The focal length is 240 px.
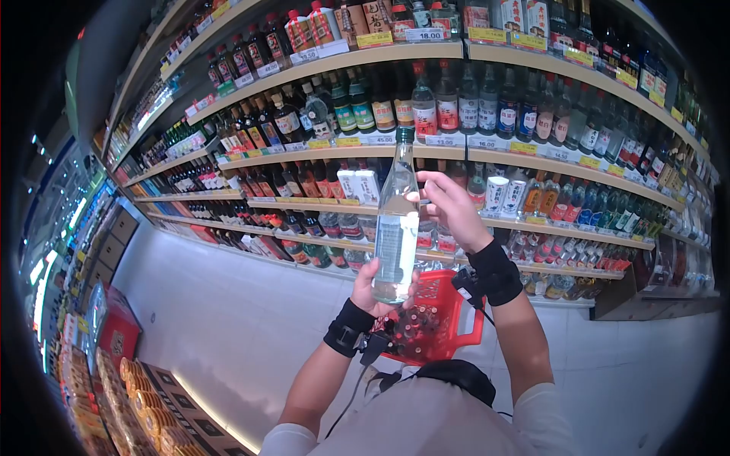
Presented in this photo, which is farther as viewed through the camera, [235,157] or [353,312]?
[235,157]

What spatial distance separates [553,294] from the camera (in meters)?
1.185

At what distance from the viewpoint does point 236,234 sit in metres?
2.079

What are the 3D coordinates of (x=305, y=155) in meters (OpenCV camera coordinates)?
(-0.280, -0.337, 0.882)

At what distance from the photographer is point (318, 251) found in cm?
176.3

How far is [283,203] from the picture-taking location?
1260mm

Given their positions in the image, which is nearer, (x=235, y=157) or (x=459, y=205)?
(x=459, y=205)

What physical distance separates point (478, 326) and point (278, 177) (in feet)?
3.777

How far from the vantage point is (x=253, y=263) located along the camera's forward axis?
2352 millimetres

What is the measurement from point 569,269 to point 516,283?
1.097 metres

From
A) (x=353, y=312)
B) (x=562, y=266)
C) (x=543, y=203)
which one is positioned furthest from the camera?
(x=562, y=266)

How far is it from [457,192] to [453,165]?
60.3cm

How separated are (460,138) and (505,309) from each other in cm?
54.6

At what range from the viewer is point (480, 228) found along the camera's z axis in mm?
308

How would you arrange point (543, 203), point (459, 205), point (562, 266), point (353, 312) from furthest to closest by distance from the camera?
point (562, 266), point (543, 203), point (353, 312), point (459, 205)

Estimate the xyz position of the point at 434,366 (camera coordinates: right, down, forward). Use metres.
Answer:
(0.162, 0.343, 0.553)

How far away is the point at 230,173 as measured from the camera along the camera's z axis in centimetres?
120.1

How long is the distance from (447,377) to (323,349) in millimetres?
336

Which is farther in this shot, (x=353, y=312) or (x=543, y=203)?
(x=543, y=203)

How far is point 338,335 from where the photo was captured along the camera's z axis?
1.273 feet

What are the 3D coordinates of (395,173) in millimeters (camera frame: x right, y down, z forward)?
(31, -97, 340)

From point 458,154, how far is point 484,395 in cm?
69.9

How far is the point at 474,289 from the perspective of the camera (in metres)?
0.357
